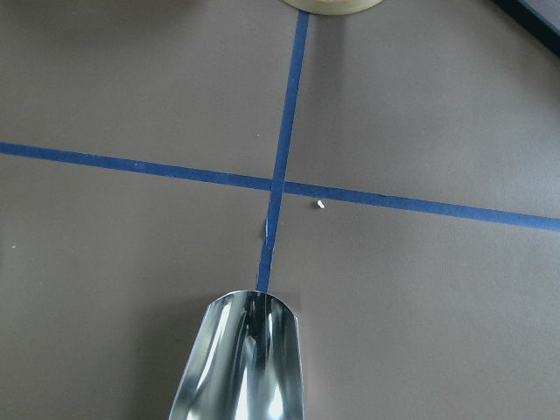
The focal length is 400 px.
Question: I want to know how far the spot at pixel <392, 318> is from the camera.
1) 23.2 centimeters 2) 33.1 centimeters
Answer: 2

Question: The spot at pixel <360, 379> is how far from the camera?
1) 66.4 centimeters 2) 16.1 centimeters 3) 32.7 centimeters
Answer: 3

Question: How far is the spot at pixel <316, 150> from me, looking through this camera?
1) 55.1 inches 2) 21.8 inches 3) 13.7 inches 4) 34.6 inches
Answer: 3

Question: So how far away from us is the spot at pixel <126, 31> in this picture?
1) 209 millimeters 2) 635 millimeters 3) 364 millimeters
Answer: 3

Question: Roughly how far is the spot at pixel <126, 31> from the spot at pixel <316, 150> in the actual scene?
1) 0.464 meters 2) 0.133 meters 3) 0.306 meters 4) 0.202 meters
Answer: 4

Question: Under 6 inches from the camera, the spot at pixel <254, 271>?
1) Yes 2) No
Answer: 2

